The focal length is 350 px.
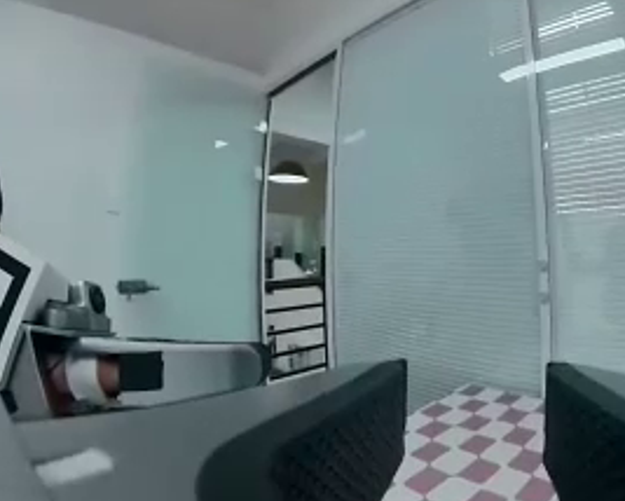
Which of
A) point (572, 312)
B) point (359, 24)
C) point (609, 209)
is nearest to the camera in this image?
point (609, 209)

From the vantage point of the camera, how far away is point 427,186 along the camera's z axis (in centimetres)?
136.6

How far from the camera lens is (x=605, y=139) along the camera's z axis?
75.4cm

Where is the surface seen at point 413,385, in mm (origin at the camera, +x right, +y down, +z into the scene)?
(384, 576, 1451)

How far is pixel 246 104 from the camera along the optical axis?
2779 mm

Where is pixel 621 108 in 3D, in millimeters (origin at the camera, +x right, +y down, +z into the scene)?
(861, -412, 701)

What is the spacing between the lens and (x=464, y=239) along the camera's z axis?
120.8 cm

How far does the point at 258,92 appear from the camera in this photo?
281.2 centimetres

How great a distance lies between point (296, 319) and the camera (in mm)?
3085

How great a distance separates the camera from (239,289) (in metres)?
2.778

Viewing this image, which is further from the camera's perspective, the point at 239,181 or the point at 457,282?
the point at 239,181

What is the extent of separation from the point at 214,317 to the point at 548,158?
7.899ft

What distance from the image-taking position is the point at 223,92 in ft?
8.869

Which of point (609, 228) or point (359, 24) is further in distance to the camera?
point (359, 24)

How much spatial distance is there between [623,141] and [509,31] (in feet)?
2.085

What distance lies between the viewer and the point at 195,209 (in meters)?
2.655

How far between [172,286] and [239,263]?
1.608 feet

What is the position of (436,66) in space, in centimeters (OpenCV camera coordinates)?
(47.3, -78.4, 132.7)

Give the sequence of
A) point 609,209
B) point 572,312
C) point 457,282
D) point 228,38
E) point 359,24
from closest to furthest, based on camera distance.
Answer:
point 609,209 → point 572,312 → point 457,282 → point 359,24 → point 228,38

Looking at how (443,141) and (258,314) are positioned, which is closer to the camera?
(443,141)

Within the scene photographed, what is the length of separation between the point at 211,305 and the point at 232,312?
0.510 ft

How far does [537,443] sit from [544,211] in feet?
2.226

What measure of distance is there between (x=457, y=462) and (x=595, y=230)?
74.6cm
